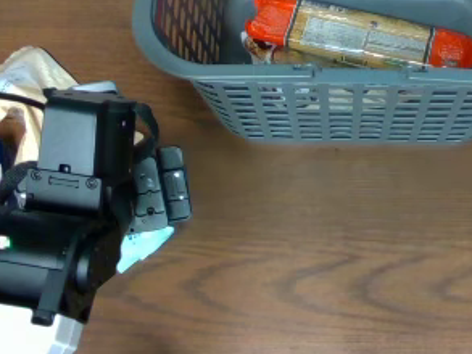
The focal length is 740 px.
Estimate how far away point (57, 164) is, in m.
0.491
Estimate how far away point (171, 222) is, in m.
0.654
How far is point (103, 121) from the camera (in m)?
0.500
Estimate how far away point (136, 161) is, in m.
0.618
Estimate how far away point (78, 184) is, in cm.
49.2
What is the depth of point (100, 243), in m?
0.470
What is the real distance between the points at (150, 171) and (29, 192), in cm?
13.6
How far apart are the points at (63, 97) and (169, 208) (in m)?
0.184
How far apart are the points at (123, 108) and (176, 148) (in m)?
0.139
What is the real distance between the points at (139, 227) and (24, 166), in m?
0.109
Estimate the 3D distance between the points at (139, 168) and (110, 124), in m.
0.117
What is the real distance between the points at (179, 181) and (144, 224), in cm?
4.9
